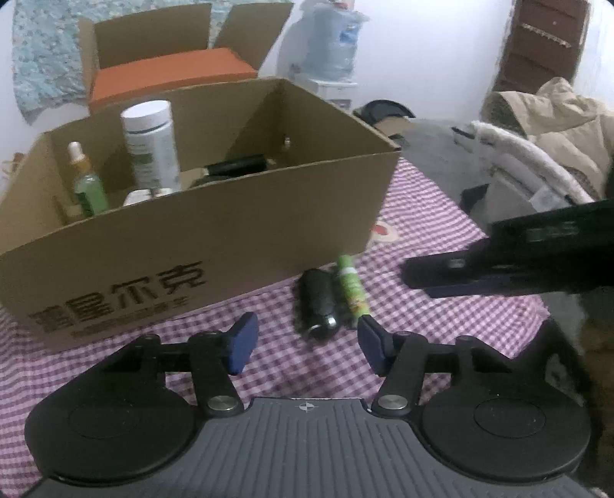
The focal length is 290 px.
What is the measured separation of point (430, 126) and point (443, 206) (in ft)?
6.713

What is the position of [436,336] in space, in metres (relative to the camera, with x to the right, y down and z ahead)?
(0.104, 0.068, 0.210)

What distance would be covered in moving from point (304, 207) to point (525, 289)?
0.454ft

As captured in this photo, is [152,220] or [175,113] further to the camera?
[175,113]

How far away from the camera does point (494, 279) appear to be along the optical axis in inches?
4.49

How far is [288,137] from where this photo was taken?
1.083 feet

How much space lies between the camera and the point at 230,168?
309 millimetres

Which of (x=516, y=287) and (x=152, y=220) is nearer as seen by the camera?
(x=516, y=287)

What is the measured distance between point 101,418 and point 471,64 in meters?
2.770

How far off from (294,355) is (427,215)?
23.2cm

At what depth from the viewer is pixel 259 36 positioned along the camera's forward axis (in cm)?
58.2

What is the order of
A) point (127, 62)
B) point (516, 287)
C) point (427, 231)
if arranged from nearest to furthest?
point (516, 287) < point (427, 231) < point (127, 62)

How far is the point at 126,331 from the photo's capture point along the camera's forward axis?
178 mm

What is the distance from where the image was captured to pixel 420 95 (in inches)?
71.58

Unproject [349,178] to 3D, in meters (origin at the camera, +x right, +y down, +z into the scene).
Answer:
(0.027, -0.049, 0.184)

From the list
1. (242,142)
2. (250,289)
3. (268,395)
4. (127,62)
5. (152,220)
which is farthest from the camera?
(127,62)

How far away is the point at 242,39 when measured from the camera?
0.639 m

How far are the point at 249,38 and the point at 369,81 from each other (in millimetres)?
1203

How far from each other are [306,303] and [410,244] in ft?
0.449

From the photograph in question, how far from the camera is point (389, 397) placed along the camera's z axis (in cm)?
6.4

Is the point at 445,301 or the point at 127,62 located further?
the point at 127,62

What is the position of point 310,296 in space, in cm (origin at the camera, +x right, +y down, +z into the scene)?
(0.1, 3.3, 21.2)

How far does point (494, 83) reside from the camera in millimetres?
2004
